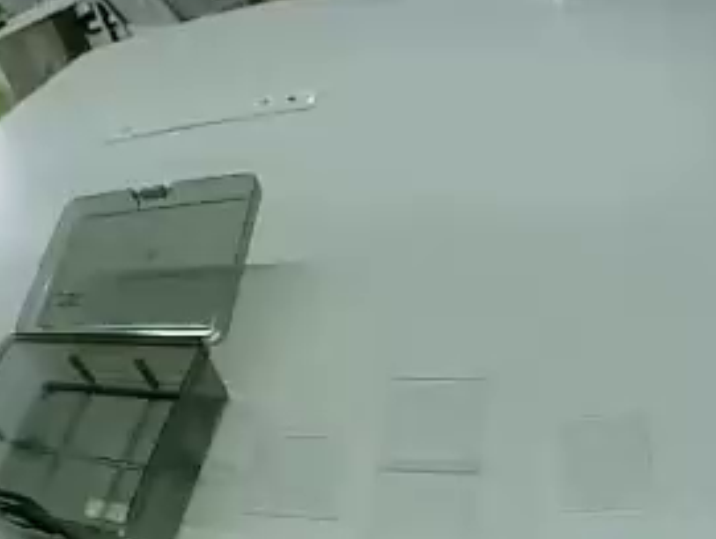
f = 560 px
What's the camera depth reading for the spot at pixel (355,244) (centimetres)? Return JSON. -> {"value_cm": 40.3}
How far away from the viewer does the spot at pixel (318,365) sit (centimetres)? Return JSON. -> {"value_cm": 32.1}
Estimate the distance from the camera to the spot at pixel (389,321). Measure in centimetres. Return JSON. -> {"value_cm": 33.9}
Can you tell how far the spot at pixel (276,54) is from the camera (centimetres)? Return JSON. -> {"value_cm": 80.3}
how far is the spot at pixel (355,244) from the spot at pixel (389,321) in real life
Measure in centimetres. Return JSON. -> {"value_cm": 8.3}
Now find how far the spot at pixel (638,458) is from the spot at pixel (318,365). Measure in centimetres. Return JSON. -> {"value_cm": 18.6}
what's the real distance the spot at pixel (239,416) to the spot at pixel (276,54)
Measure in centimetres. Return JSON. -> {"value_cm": 65.2}
